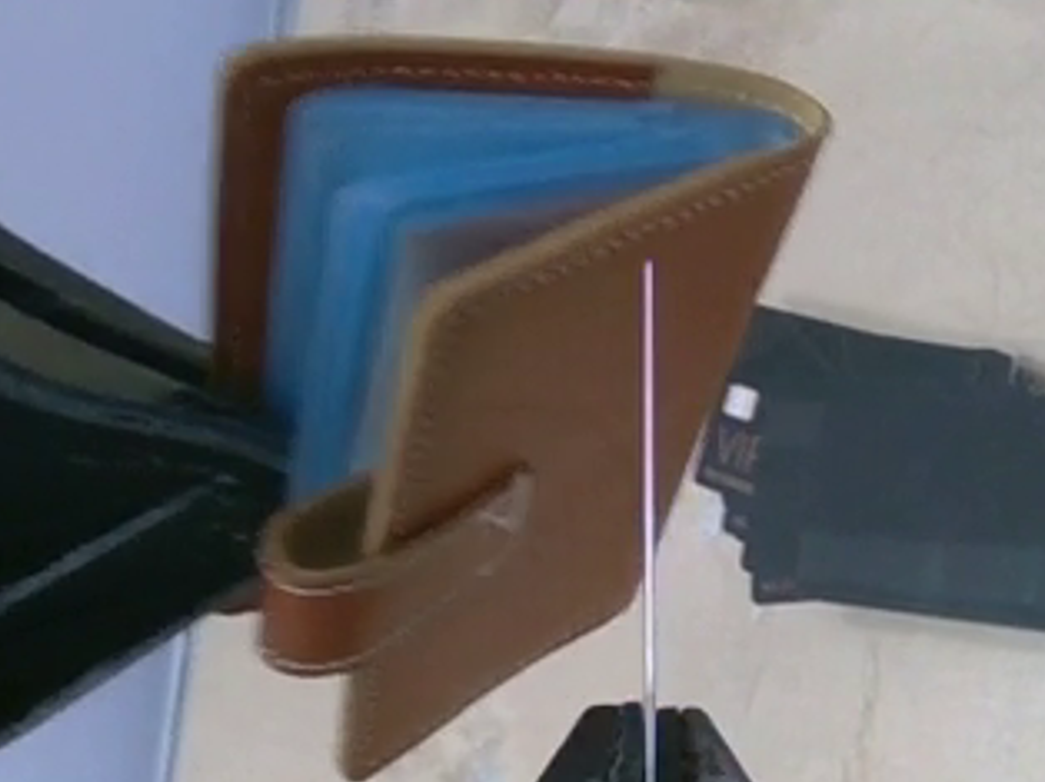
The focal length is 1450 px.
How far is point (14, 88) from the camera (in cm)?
68.3
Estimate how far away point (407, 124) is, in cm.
18.2
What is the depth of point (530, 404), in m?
0.183
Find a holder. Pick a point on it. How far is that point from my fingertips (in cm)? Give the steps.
Where the fingertips would meet: pixel (653, 758), depth ≈ 14.8 cm
Holder: pixel (517, 351), depth ≈ 17.4 cm
Ahead = object depth − fingertip depth = 17.4 − 14.8 = 2.6 cm
Right of the fingertips ≈ -1.7 cm
Down from the fingertips ≈ -4.4 cm
Total distance = √(ahead² + right² + down²) = √(2.6² + (-1.7)² + (-4.4)²) = 5.4 cm
